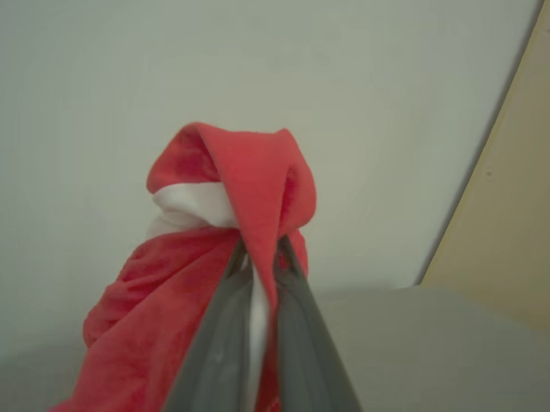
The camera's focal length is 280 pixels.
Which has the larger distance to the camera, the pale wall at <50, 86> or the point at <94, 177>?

The point at <94, 177>.

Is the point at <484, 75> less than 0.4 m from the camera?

Nope.

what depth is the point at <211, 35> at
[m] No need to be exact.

0.36 m.

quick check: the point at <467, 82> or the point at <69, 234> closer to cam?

The point at <69, 234>.

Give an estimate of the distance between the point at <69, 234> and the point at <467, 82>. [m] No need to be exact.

0.78 m.

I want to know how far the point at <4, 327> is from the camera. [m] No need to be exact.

0.35 m.

